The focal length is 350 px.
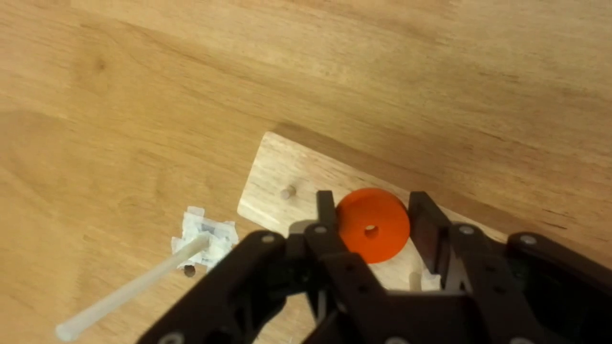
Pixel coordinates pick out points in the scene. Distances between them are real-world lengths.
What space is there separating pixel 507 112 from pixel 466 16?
0.05 metres

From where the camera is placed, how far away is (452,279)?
0.11 metres

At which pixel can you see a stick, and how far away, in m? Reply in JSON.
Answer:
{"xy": [136, 284], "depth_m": 0.171}

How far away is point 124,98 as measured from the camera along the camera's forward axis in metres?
0.24

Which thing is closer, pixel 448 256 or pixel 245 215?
pixel 448 256

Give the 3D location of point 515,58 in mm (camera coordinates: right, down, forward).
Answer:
(104, -58, 175)

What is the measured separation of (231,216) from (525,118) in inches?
6.90

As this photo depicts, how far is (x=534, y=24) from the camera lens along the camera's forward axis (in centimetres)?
17.2

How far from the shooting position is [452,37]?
0.18 meters

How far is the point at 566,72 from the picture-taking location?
170 millimetres

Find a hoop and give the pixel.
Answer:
[369,207]

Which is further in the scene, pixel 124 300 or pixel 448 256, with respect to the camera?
pixel 124 300

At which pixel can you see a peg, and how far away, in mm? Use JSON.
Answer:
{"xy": [288, 192], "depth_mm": 200}

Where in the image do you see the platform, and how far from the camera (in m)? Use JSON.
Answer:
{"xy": [306, 172], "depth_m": 0.197}

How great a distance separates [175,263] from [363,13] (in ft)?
0.57

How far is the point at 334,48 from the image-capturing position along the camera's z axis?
0.648ft

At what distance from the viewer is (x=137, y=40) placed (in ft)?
0.75

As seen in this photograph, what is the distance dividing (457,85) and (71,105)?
0.836ft

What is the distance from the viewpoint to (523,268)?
114 mm

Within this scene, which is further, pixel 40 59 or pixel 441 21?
pixel 40 59

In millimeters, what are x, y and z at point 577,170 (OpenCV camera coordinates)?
(133, -2, 173)
